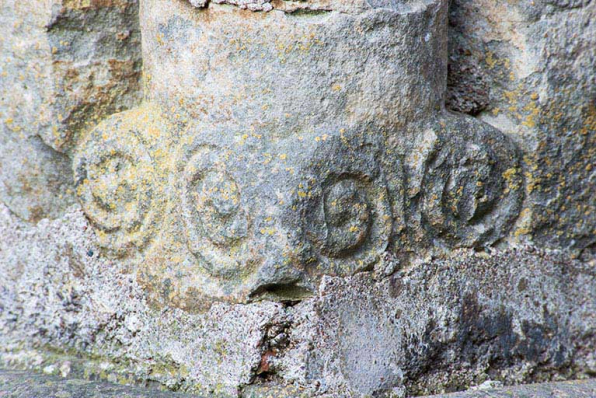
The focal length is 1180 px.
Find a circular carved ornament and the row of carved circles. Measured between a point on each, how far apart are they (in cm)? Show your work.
Circular carved ornament: at (116, 186), depth ≈ 69.7 cm
Row of carved circles: at (329, 214), depth ≈ 65.5 cm
Difference in the image plane ≈ 12.5 cm
Depth difference = 69.7 − 65.5 = 4.2 cm
Straight-line distance = √(difference in the image plane² + depth difference²) = √(12.5² + 4.2²) = 13.2 cm
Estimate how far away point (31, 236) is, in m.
0.75
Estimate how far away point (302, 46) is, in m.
0.64
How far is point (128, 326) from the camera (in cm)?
69.6
